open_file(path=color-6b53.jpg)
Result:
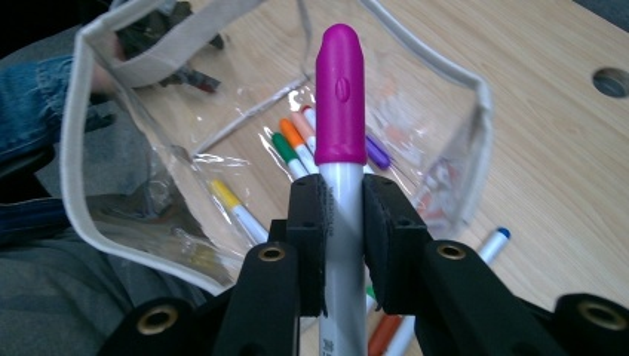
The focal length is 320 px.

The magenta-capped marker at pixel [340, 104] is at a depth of 11.5 centimeters.
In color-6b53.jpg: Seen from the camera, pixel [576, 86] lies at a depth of 40.7 centimeters.
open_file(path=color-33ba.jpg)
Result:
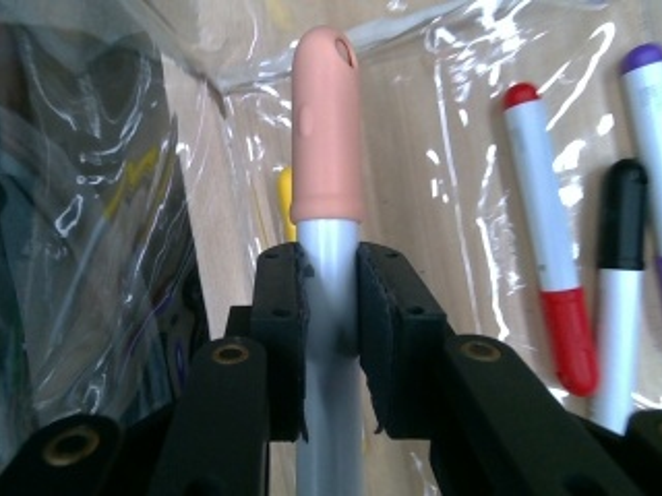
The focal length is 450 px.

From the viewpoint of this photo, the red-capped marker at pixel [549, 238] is 19.8 centimeters away.
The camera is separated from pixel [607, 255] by 20.2 centimeters.
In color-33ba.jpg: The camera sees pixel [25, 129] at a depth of 26.5 centimeters.
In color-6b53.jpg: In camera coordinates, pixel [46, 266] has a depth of 33.1 centimeters.
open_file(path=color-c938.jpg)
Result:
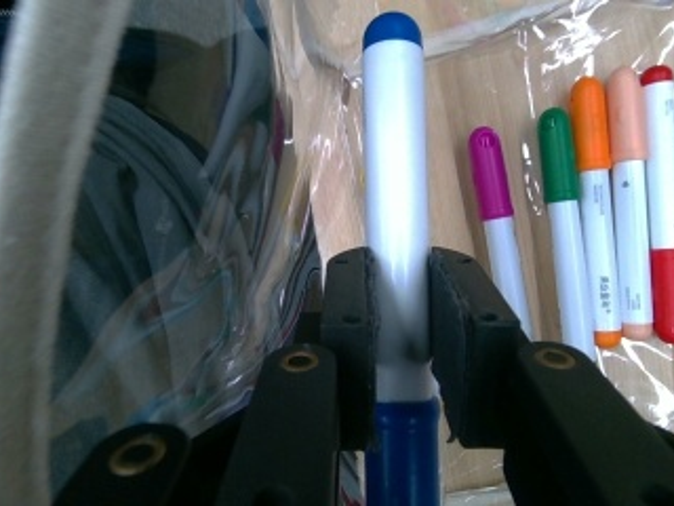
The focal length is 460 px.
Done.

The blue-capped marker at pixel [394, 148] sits 11.6 centimeters from the camera.
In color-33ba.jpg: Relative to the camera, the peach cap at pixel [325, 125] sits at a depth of 11.2 centimeters.
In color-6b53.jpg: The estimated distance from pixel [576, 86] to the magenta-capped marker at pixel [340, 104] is 44.6 centimeters.
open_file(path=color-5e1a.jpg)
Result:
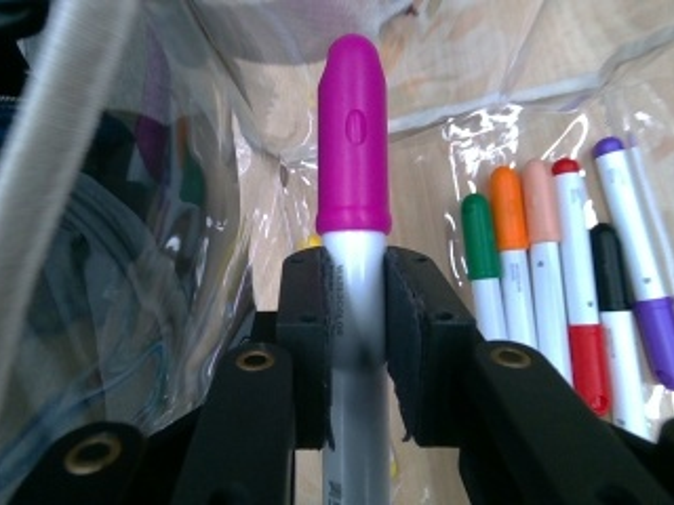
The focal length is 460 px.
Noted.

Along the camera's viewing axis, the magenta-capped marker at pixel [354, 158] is 11.4 centimeters out.
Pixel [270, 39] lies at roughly 10.9 centimeters from the camera.
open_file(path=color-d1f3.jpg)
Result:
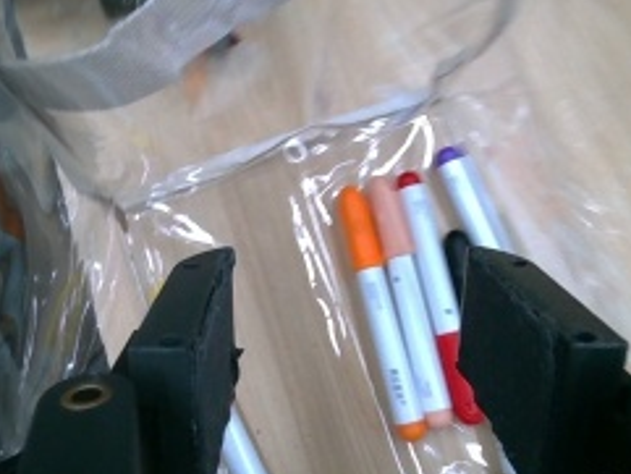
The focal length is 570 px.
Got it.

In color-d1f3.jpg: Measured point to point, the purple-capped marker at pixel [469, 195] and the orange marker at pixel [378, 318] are 8.5 centimeters apart.
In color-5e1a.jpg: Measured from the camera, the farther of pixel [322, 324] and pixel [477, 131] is pixel [477, 131].
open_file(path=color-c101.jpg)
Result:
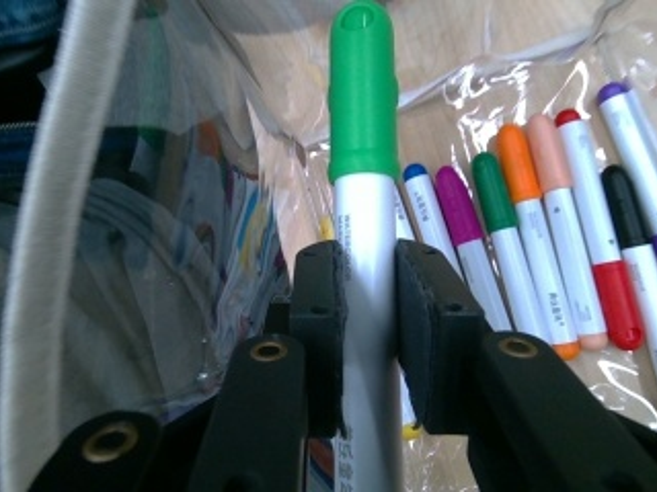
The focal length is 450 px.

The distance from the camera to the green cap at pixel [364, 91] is 10.8 centimeters.
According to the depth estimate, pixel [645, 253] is 23.3 centimeters from the camera.
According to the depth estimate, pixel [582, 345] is 23.7 centimeters from the camera.
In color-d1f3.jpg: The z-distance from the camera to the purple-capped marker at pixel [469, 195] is 31.2 centimeters.
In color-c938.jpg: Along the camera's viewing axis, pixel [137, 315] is 26.8 centimeters out.
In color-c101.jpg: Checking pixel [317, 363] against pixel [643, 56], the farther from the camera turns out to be pixel [643, 56].
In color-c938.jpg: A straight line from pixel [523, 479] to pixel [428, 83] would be 21.6 centimeters long.
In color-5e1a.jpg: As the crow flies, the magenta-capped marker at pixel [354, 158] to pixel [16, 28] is 32.4 centimeters.
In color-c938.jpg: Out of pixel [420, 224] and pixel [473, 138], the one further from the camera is pixel [473, 138].
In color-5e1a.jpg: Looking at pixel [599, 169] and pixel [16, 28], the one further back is pixel [16, 28].
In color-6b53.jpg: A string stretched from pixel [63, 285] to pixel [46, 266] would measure 3.0 centimeters.
